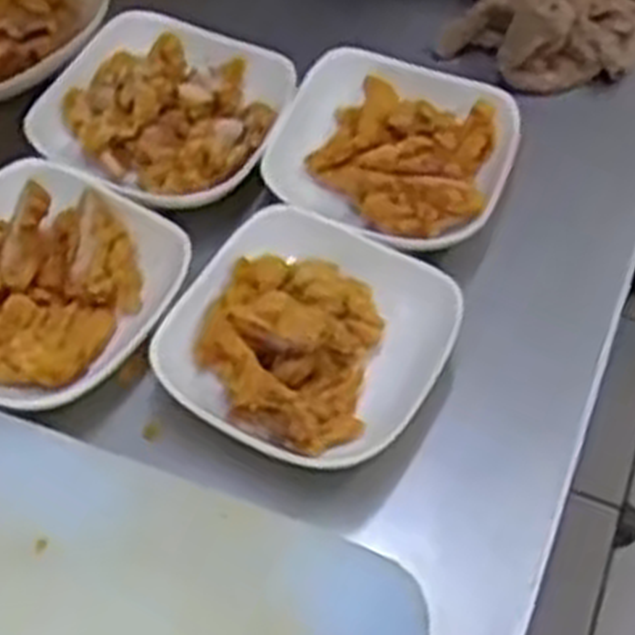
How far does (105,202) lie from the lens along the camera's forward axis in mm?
740

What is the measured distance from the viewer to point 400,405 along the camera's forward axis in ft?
2.27

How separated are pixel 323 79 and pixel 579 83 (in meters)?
0.19

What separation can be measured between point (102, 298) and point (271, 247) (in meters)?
0.10

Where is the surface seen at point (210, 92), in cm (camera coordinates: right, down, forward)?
(-7.2, -15.0, 79.2)

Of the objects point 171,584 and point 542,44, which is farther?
point 542,44

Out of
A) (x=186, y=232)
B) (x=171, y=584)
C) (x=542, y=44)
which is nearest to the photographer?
(x=171, y=584)

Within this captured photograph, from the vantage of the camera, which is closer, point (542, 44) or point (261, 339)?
point (261, 339)

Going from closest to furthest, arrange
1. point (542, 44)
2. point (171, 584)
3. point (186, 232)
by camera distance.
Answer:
point (171, 584)
point (186, 232)
point (542, 44)

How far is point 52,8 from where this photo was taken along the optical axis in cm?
84.7

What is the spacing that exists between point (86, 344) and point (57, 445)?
79 millimetres

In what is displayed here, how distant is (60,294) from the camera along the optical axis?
723 millimetres

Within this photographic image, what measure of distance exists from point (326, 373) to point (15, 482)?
175 millimetres

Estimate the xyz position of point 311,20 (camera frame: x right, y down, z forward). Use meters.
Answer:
(-0.005, -0.239, 0.943)

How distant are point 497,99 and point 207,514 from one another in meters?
0.33

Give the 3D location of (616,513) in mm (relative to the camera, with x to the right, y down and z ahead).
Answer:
(398, 259, 1600)

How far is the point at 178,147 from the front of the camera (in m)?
0.76

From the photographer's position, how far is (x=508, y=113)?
0.78 m

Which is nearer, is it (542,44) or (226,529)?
(226,529)

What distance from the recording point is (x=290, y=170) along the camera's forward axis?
781 mm

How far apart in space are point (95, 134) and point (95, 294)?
127 millimetres

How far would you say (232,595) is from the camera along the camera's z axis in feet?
2.07

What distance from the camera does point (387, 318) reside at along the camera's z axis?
70.6 centimetres
